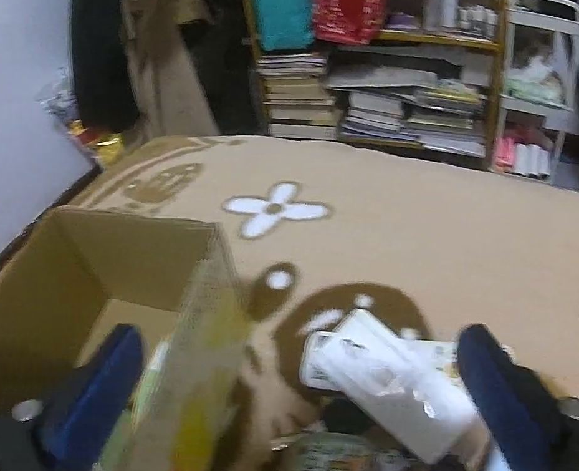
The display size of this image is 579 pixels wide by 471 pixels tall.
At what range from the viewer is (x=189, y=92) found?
3.418ft

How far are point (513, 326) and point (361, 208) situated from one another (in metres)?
0.188

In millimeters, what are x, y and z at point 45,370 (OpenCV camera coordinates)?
(-188, 106, 240)

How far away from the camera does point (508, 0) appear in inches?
26.24

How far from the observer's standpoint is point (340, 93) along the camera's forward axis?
3.438ft

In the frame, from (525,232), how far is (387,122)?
2.565 feet

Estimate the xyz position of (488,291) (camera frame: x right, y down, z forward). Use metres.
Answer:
(0.165, 0.048, 0.287)

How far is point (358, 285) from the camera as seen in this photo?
1.017 feet

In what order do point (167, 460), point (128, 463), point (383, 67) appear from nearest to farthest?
point (128, 463) → point (167, 460) → point (383, 67)

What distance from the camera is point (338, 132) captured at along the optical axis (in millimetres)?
1100

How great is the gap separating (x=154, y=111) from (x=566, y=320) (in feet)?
3.706

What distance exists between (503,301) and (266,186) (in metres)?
0.277

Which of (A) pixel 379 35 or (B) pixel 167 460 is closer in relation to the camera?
(B) pixel 167 460

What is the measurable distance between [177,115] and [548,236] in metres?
1.043

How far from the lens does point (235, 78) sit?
111.8 cm

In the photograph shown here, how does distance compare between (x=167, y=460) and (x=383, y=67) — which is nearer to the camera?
(x=167, y=460)

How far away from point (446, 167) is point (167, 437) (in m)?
0.404

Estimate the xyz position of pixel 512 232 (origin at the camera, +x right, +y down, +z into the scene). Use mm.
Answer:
(218, -1, 333)

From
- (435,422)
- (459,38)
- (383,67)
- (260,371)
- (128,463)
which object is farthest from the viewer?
(383,67)

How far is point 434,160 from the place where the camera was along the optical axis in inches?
42.58

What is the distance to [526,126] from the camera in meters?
0.991

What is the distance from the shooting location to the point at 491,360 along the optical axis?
82mm

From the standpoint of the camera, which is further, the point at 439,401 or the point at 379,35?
the point at 379,35
